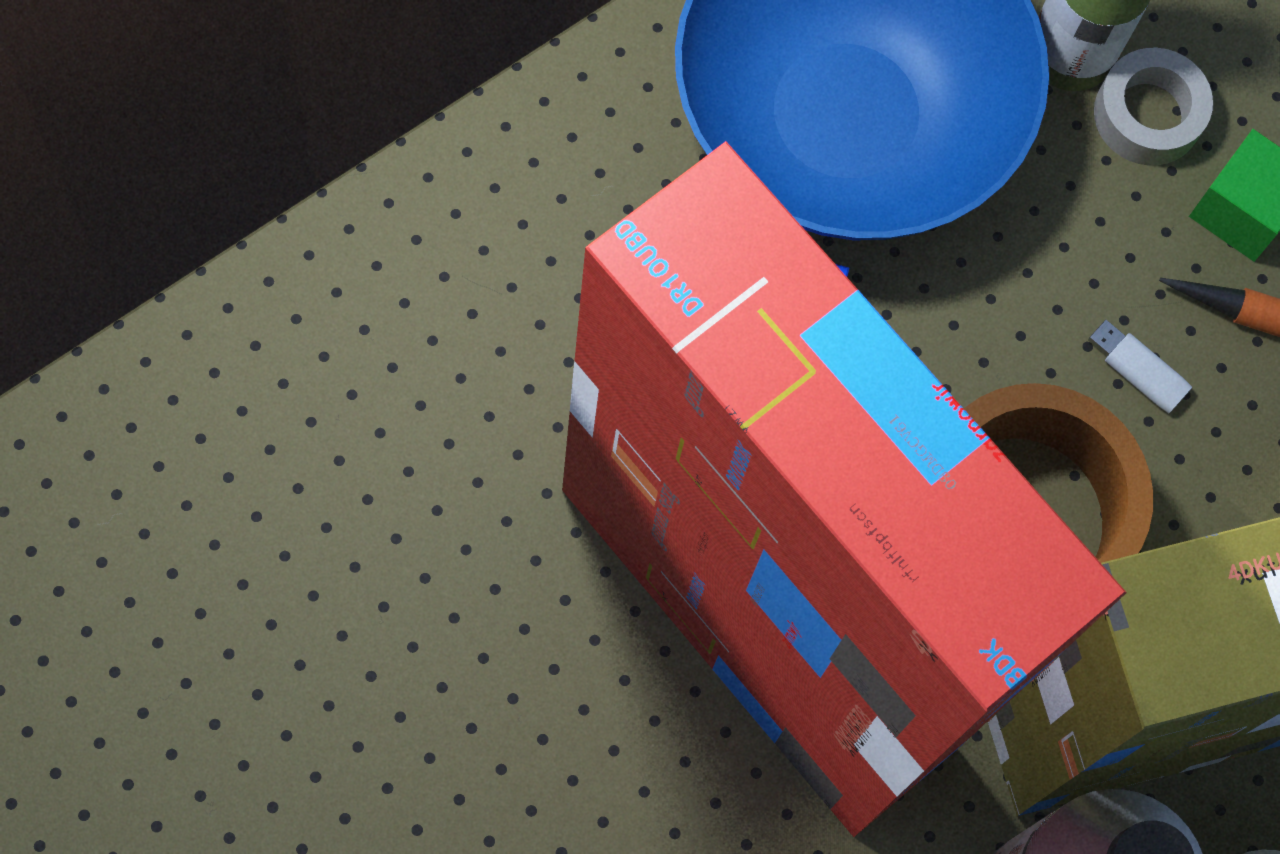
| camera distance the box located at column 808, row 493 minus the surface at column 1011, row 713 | -0.25 meters |
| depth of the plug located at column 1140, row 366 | 1.13 meters |
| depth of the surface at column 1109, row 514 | 1.10 meters |
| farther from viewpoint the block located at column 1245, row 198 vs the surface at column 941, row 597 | The block located at column 1245, row 198 |
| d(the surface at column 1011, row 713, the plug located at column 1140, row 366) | 0.19 meters |
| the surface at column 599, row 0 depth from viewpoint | 1.68 meters |
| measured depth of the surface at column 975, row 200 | 1.10 meters |
